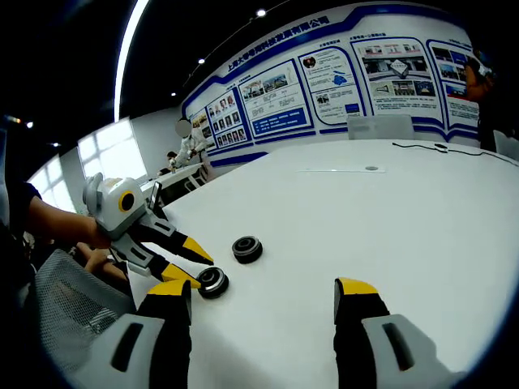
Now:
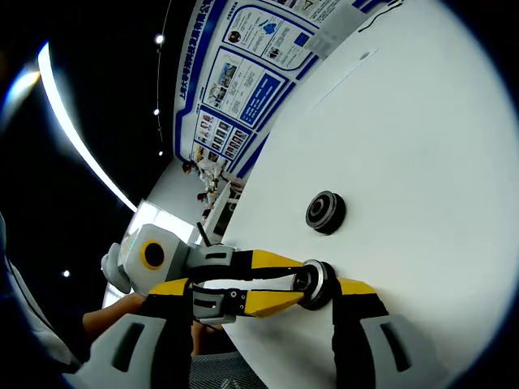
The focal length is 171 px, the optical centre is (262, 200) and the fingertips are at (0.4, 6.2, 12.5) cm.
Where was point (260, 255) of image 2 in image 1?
[191, 242]
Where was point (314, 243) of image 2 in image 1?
[228, 261]
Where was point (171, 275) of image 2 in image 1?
[127, 221]
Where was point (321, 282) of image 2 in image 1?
[216, 284]
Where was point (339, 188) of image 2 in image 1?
[267, 240]
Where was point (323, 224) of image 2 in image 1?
[240, 255]
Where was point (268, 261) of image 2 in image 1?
[194, 247]
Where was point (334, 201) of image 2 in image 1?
[256, 247]
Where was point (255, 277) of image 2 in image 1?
[180, 254]
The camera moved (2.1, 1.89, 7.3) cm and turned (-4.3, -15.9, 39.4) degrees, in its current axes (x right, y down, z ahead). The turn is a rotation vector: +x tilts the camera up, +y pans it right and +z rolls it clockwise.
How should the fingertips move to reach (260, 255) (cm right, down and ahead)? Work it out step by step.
Match in image 1: (191, 242)
Lens distortion: too large to triangulate
Depth by eye ≈ 15.1 cm
Right of the camera = (x - centre x) · depth / focal length = (260 - 262) · 15.1 / 171 = -0.2 cm
Down from the camera = (y - centre y) · depth / focal length = (255 - 200) · 15.1 / 171 = 4.9 cm
Offset = (right, down, depth) - fingertips = (-0.2, 4.9, 15.1) - (0.4, 6.2, 12.5) = (-0.6, -1.3, 2.6) cm
Would closing now pinch that exact spot? no
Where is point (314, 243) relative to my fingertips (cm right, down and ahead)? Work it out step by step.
Match in image 1: (228, 261)
Lens distortion: small
With the camera's turn undone = (228, 261) rotated by (4.3, 15.9, -39.4) degrees = (314, 240)
Parallax in y = 240 - 243 = -3 px, too small to triangulate
Depth by eye ≈ 17.5 cm
Right of the camera ≈ 5.5 cm
Down from the camera ≈ 4.6 cm
Offset = (right, down, depth) - fingertips = (5.5, 4.6, 17.5) - (0.4, 6.2, 12.5) = (5.1, -1.6, 5.0) cm
Would closing now pinch that exact spot? no
